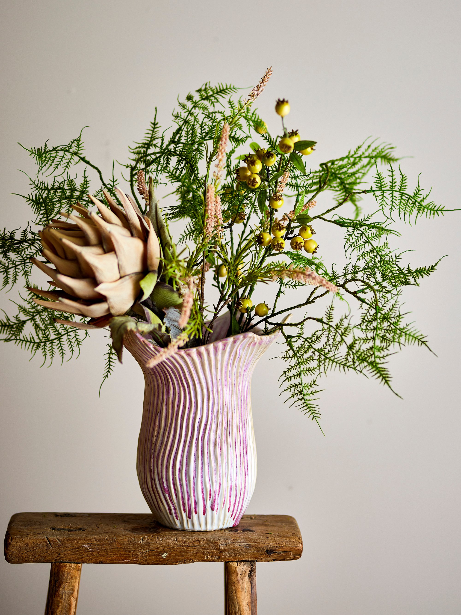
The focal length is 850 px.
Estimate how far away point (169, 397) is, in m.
1.085
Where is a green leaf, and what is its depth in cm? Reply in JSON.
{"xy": [120, 332], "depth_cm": 95.7}
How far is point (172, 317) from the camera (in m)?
1.056
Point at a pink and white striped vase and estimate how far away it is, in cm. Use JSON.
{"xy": [198, 432], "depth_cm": 107.5}
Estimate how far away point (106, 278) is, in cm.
96.0
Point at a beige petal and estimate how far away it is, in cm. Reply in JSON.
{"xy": [50, 294], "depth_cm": 101.0}
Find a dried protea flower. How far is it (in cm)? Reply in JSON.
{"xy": [99, 259], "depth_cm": 95.0}
